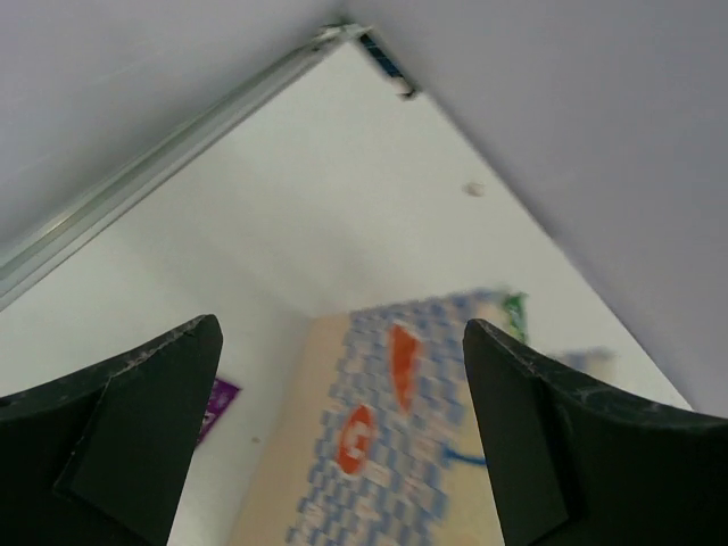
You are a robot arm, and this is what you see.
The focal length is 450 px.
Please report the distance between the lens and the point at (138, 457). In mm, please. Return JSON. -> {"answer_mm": 96}
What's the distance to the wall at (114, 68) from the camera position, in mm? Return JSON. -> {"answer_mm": 316}
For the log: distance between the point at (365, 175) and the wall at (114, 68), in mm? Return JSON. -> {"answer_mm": 313}
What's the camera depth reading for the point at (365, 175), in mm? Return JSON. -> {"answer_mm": 567}
